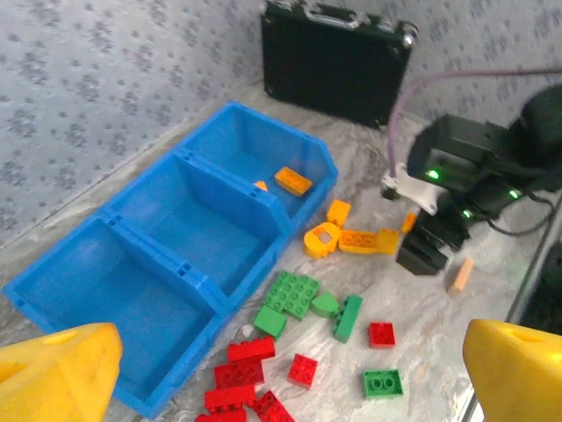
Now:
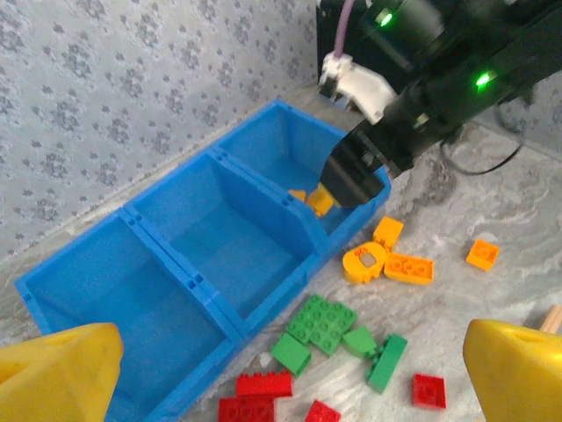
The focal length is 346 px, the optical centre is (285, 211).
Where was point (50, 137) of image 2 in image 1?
[7, 145]
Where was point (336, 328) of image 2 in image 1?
[305, 296]
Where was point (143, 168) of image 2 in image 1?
[101, 170]
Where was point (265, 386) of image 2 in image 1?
[253, 350]
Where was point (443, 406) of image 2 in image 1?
[393, 344]
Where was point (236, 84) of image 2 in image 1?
[187, 84]
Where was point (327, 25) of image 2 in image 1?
[271, 30]
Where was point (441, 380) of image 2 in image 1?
[390, 325]
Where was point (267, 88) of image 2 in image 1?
[215, 86]
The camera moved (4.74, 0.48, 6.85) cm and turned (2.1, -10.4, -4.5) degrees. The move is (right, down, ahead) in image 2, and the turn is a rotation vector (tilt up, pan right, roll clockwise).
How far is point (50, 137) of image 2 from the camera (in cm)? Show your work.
Same point in image 1: (7, 145)
Lens distortion: small
Without the rotation = (7, 145) rotated by (-2.1, 10.4, 4.5) degrees = (104, 148)
Shift in x = 104 - 50 = 54 px
Pixels from centre = 104 - 285 = -181 px
Depth = (focal length * move right - pixels from centre * move ahead) / shift = (346 * 4.74 - (-181) * 6.85) / 54 = (1640.04 - (-1239.85)) / 54 = 2879.89 / 54 = 53.3 cm
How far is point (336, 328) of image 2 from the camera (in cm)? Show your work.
Same point in image 1: (305, 296)
Lens distortion: small
Without the rotation = (305, 296) rotated by (-2.1, 10.4, 4.5) degrees = (362, 316)
Shift in x = 362 - 336 = 26 px
Pixels from centre = 362 - 285 = 77 px
Depth = (focal length * move right - pixels from centre * move ahead) / shift = (346 * 4.74 - 77 * 6.85) / 26 = (1640.04 - 527.45) / 26 = 1112.59 / 26 = 42.8 cm
